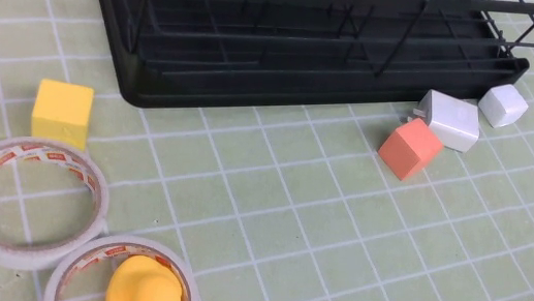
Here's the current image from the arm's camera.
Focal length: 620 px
Which of the image's two halves, right or left, should you print if you want the duck in the print?
Left.
If the arm on the image's left takes whichever of the two is further left, which does it take, the orange cube located at column 411, row 146 or the duck?
The duck.
Hooking the orange cube located at column 411, row 146 and towing it leftward across the picture would take it which way, toward the centre or away from the centre?
Toward the centre.
A caption banner slides in from one edge of the photo. From which edge, top or bottom, must it come to cover the duck before the orange cube located at column 411, row 146?
Bottom.
